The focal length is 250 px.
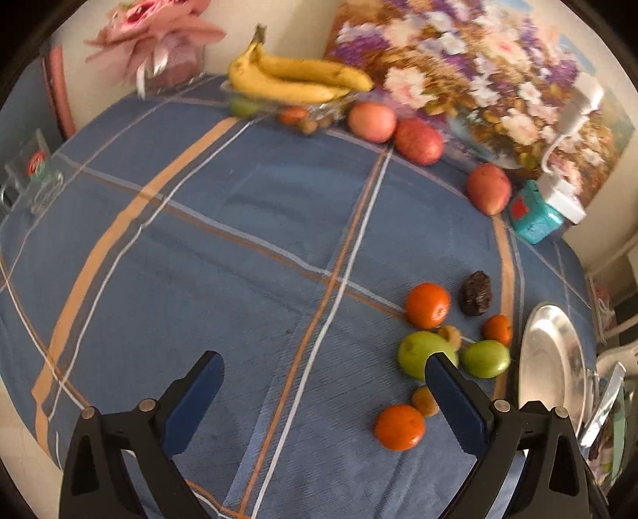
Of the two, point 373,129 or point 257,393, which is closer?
point 257,393

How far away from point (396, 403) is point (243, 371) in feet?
0.398

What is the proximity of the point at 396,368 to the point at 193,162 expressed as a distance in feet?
0.999

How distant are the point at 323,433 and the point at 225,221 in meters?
0.197

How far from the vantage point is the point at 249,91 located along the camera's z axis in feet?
0.802

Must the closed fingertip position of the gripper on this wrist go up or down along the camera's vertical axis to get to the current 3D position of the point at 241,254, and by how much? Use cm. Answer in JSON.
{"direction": "up", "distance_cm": 5.6}

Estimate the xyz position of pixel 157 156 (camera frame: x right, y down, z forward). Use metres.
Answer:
(-0.212, -0.159, 0.232)

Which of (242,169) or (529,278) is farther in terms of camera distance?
(529,278)

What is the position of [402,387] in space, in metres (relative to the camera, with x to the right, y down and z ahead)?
(0.065, 0.087, 0.178)

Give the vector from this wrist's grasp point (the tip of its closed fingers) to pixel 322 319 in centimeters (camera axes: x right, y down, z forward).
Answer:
(0.0, -0.4, 6.0)

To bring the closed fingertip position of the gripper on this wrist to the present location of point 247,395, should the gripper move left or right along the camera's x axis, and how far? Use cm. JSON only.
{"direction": "left", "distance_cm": 5.3}

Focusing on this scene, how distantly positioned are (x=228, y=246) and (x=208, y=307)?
0.057 metres

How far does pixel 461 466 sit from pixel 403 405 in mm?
107

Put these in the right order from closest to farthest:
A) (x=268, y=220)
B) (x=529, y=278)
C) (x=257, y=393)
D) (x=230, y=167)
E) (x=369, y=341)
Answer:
(x=257, y=393), (x=369, y=341), (x=268, y=220), (x=230, y=167), (x=529, y=278)

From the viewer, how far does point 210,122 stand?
0.279 meters

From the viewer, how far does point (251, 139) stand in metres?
0.271

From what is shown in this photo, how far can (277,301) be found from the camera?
0.189 meters

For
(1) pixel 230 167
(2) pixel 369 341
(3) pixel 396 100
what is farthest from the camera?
(3) pixel 396 100

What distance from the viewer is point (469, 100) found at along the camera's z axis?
0.256 m

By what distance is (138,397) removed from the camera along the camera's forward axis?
130mm

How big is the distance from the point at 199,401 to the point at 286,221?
0.588 feet

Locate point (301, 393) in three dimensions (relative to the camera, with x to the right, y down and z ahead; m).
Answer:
(-0.015, 0.081, 0.162)

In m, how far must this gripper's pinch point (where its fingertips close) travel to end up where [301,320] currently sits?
0.058

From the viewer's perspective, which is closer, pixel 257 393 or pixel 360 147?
pixel 257 393

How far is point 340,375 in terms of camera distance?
174 millimetres

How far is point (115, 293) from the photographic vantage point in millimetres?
158

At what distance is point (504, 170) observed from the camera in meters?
0.314
